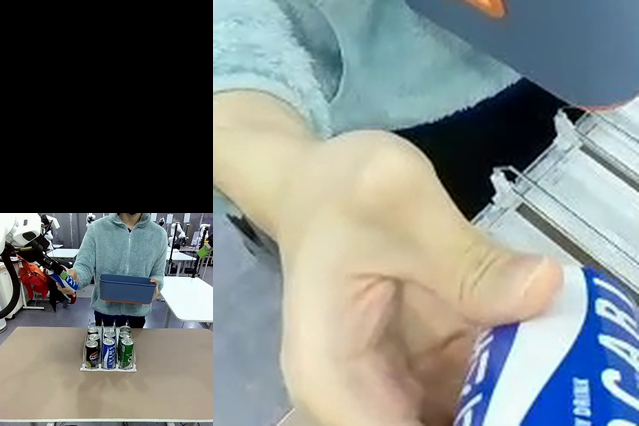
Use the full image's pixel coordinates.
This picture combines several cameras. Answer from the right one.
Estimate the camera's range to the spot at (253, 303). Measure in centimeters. roughly 172.3 cm
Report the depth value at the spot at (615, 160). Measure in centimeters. roughly 64.0 cm
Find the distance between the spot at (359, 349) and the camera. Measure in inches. roughly 8.7 in
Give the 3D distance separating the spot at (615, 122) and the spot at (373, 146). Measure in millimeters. roughly 472 mm
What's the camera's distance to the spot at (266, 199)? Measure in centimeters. roughly 27.3 cm
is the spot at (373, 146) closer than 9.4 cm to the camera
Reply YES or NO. NO
